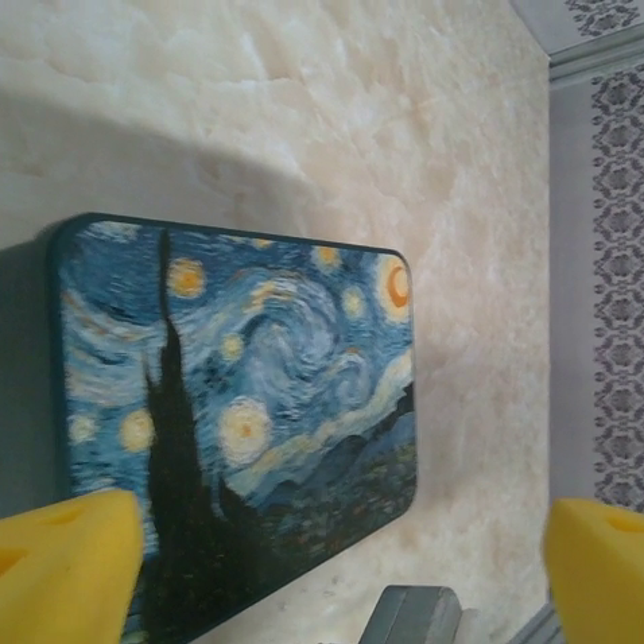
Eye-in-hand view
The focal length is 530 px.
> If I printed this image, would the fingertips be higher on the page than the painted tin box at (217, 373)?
no
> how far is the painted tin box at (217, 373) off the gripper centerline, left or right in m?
left by 0.040 m
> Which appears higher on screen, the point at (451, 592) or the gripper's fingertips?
the gripper's fingertips
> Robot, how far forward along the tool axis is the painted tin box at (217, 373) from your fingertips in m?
approximately 0.078 m
